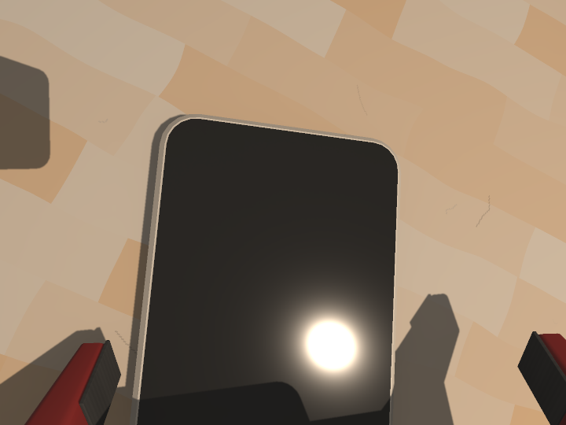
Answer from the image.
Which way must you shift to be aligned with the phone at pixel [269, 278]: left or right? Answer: left
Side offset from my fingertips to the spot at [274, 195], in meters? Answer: 0.012 meters to the left
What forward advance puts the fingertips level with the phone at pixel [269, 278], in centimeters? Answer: 1.7 centimeters
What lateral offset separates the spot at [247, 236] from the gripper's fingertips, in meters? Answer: 0.020 meters to the left
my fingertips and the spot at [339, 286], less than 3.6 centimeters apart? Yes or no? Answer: yes
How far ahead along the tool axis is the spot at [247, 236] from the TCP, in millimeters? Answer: 24 millimeters
